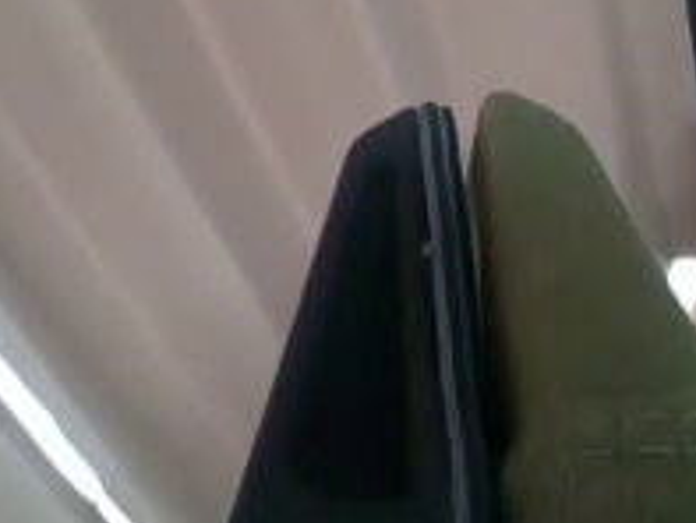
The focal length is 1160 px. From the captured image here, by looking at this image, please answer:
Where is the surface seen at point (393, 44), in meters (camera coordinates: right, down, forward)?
(0.036, -0.180, 0.941)

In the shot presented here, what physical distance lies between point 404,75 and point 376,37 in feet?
0.166

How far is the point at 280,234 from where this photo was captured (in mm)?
1005

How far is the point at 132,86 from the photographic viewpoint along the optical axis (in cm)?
82.9

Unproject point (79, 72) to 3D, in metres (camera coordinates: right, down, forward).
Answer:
(-0.190, -0.135, 0.811)

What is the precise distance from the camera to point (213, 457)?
1130 millimetres

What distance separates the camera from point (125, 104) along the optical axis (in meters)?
0.834

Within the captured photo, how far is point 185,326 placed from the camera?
3.327 feet

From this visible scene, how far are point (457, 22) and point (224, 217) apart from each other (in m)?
0.265

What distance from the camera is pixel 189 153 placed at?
901 millimetres

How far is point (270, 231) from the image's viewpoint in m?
0.997

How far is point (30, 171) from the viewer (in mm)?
872

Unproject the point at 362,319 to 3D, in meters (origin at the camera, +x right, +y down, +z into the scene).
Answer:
(0.001, 0.004, 0.094)

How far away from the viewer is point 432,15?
97.6 cm
